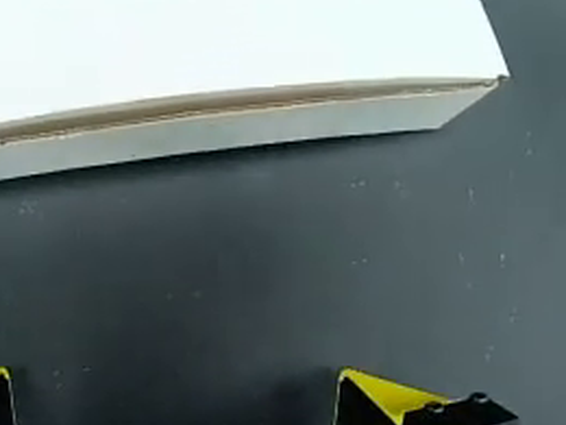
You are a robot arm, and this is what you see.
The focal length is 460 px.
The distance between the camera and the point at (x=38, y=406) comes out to 104 mm.
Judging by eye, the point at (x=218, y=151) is 129 mm from the camera.
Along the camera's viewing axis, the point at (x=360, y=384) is 99 mm out.
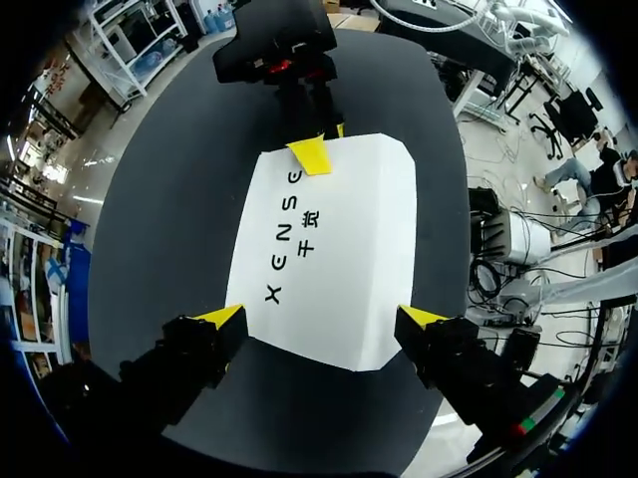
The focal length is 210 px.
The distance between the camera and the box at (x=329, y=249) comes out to 150 mm.
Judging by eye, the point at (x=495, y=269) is 811 mm from the camera.
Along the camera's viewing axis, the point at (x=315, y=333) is 137 mm out.
